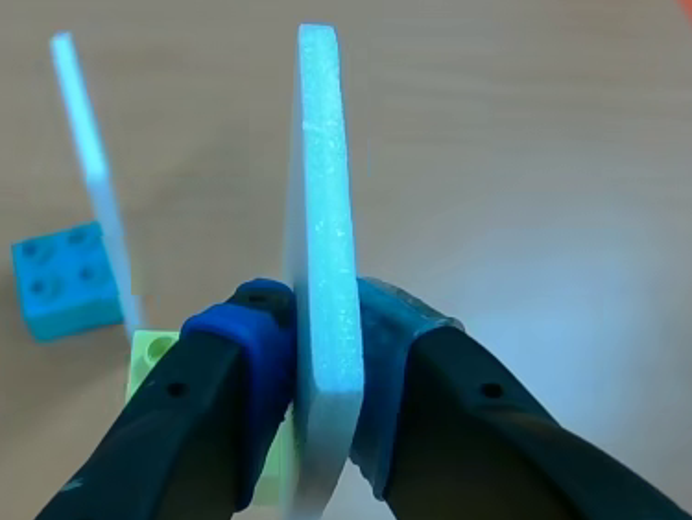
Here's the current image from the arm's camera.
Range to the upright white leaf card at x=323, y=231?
10.4 centimetres.
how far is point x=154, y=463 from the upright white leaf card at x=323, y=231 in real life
4.3 centimetres.
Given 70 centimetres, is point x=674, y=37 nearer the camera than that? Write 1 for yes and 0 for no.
1
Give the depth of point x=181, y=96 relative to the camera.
30.2 centimetres.
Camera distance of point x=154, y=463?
7.3 centimetres.
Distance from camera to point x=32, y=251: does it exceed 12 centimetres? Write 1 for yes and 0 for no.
1
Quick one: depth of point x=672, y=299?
28.9 centimetres.
